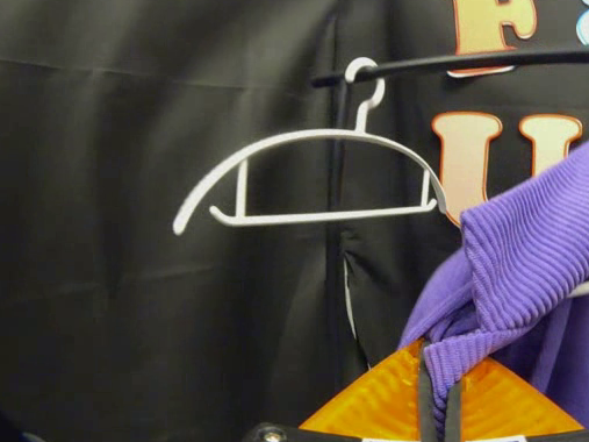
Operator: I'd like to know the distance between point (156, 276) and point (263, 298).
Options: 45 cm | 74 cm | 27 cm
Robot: 27 cm
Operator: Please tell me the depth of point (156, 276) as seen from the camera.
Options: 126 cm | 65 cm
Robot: 65 cm
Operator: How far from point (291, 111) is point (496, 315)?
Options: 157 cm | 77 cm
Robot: 77 cm
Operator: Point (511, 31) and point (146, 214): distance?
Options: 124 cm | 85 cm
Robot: 85 cm
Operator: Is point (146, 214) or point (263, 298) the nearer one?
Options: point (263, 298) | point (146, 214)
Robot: point (146, 214)
